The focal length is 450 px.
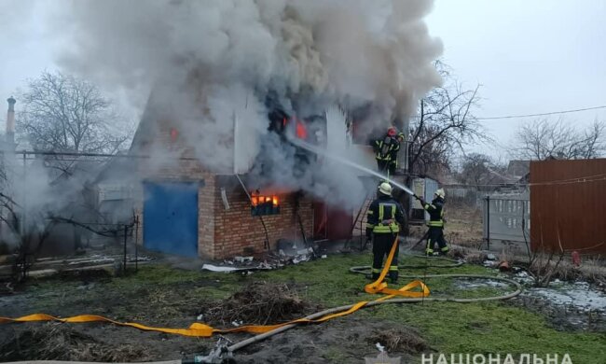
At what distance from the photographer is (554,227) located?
35.1ft

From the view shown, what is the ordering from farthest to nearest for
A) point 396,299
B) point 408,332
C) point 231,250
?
point 231,250 > point 396,299 > point 408,332

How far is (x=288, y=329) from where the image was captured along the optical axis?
5219 millimetres

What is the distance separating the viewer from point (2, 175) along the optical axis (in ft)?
26.3

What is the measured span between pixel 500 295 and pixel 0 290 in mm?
7910

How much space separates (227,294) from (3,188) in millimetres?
4647

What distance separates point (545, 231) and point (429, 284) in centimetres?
463

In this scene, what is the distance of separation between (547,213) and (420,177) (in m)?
4.36

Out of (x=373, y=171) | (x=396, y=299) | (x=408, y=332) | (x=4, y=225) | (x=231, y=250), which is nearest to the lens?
(x=408, y=332)

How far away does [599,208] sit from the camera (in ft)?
33.3

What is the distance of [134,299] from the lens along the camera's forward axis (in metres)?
6.73

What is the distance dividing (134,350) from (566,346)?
4.56m

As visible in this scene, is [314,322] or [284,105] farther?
[284,105]

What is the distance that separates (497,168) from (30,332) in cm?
4479

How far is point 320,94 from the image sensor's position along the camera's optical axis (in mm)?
10867

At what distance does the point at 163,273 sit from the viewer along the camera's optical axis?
28.2ft

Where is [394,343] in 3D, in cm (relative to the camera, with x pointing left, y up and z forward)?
(-96, -170, 468)

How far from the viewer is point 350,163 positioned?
11156 mm

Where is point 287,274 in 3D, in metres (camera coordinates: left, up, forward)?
(0.30, -1.81, 8.70)

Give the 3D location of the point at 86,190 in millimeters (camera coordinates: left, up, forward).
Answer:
(5025, -205, 10336)

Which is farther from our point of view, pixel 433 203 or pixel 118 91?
pixel 433 203

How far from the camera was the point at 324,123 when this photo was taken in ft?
36.4
